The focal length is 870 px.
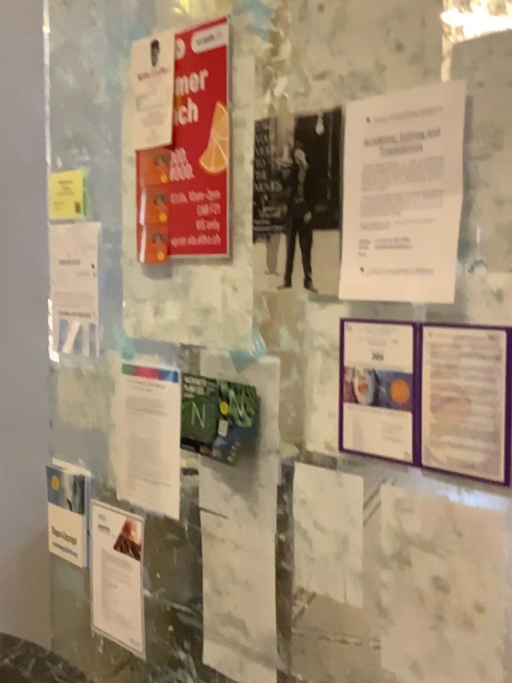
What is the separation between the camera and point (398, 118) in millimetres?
1249

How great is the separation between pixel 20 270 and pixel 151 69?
40.3 inches

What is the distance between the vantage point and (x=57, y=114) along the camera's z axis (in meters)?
2.01

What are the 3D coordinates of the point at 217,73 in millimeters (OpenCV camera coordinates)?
(-69, -483, 1568)

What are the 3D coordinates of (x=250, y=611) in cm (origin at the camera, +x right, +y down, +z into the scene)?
(-1, 49, 159)

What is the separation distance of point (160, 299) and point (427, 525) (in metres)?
0.73

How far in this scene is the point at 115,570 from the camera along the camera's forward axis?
189cm

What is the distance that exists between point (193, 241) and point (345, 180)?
15.8 inches

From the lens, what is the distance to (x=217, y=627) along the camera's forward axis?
1672 millimetres

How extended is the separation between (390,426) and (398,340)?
0.43ft

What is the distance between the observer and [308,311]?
1408 mm

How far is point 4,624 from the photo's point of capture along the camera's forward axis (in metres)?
2.66

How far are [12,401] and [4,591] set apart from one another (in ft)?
1.91

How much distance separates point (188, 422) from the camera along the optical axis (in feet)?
5.42

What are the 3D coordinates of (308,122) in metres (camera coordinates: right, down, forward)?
(0.08, -0.35, 1.39)

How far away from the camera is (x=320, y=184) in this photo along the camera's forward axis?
1.38 meters

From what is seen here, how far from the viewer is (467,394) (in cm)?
119
